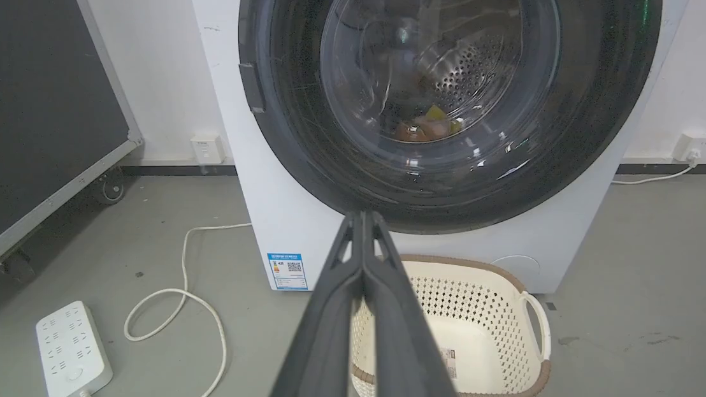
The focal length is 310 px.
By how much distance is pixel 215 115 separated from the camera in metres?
1.078

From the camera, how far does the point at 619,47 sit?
0.338m

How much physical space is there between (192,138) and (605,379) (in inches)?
51.10

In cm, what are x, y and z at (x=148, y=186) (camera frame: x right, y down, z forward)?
(-76.0, -4.5, 118.5)

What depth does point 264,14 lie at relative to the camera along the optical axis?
14.52 inches

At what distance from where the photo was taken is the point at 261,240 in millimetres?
608

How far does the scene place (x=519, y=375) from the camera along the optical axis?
1.527 feet

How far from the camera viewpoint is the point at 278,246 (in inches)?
24.16

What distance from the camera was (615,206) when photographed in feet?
2.956

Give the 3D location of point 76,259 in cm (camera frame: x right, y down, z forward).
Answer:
(-76.8, 17.0, 87.1)

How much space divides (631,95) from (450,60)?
23.0cm

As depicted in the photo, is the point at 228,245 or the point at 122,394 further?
the point at 228,245

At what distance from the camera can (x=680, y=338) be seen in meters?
0.558

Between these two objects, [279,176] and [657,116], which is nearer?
[279,176]

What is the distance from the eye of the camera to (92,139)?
3.087 ft

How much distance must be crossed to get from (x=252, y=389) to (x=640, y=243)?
0.997 m

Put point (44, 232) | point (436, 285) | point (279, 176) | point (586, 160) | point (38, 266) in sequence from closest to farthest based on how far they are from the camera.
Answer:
point (586, 160) < point (279, 176) < point (436, 285) < point (38, 266) < point (44, 232)

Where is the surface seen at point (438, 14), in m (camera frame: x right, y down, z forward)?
(0.112, -0.241, 0.399)

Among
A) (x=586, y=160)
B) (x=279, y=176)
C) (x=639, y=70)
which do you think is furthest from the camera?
(x=279, y=176)

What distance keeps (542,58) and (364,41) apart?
0.240 metres

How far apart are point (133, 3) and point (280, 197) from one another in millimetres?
838

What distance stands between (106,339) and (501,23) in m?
0.926
